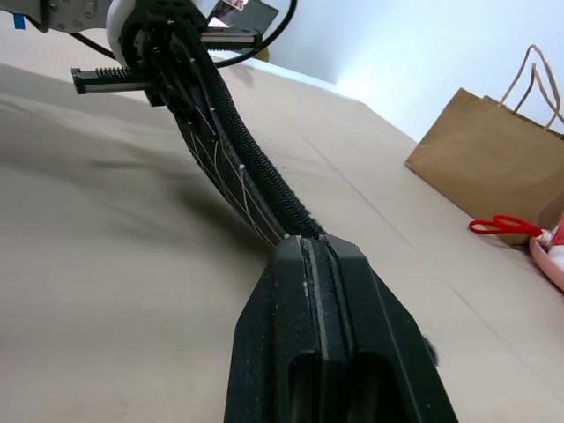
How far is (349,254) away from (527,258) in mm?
523

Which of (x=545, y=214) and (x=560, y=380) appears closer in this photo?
(x=560, y=380)

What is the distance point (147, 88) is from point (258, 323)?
0.652ft

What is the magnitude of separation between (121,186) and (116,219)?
0.119ft

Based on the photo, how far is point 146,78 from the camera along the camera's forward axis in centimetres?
21.1

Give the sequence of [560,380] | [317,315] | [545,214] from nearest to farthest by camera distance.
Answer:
[317,315] < [560,380] < [545,214]

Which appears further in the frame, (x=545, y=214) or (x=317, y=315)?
(x=545, y=214)

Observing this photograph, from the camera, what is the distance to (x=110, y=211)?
0.22 m

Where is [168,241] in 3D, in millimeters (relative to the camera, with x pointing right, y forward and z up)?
(-70, 222, -20)

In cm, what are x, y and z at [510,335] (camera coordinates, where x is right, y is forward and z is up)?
(20.4, 30.0, -11.0)

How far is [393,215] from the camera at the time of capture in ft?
1.37

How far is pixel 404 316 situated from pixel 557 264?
49.5cm

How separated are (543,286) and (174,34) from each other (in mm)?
479

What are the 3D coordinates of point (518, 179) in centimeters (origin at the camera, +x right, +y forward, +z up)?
(34.1, 48.5, 4.4)

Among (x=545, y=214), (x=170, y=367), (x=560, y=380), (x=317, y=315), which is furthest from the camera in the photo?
(x=545, y=214)

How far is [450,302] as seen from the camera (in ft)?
1.01

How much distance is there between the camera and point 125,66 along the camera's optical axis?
21.6 centimetres

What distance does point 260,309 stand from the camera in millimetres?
66

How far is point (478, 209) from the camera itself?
1.716ft

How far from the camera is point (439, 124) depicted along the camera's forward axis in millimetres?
572

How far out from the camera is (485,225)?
46.1 centimetres

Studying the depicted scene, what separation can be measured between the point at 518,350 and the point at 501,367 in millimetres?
42

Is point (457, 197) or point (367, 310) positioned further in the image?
point (457, 197)
